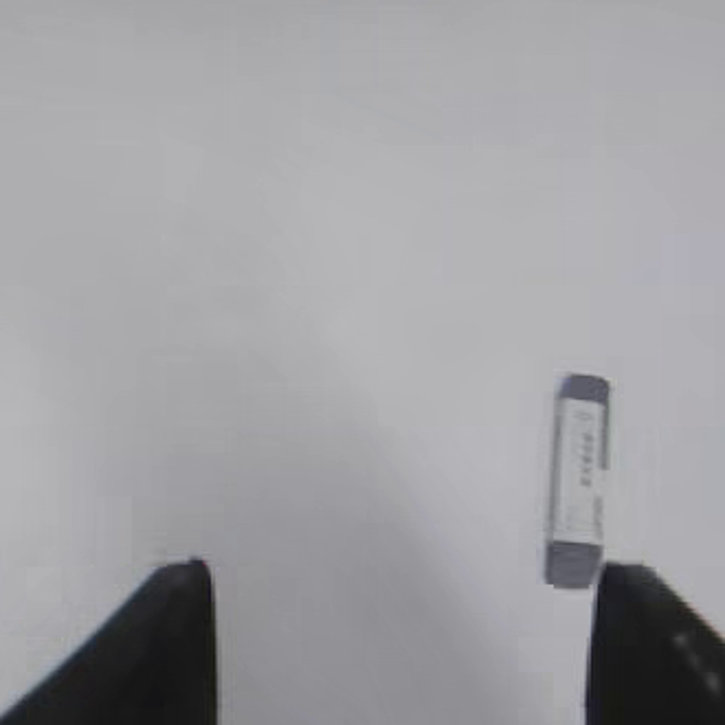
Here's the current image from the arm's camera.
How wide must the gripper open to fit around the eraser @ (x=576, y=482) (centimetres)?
1.7

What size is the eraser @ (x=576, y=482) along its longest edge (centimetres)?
6.4

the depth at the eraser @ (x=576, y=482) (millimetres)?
317

